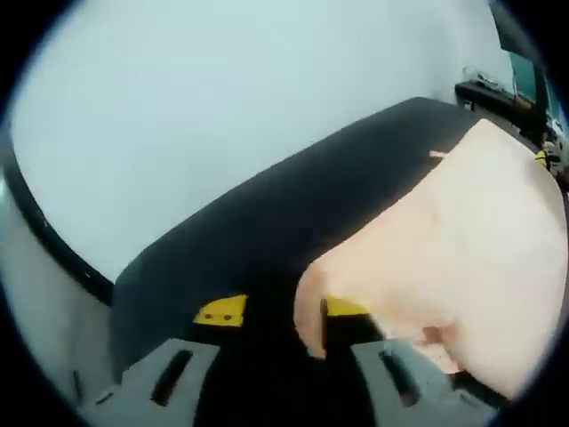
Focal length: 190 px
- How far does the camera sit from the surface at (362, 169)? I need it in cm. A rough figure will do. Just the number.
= 29
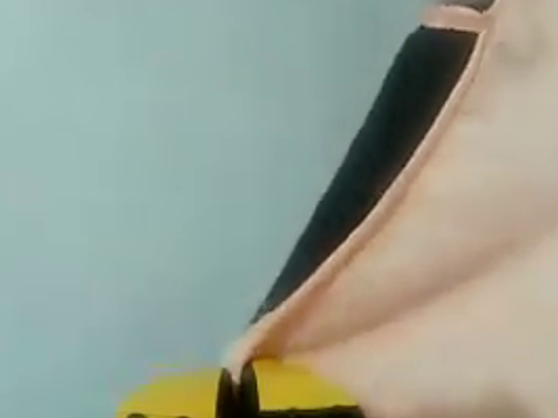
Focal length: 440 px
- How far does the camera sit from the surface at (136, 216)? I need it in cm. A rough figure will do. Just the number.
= 54
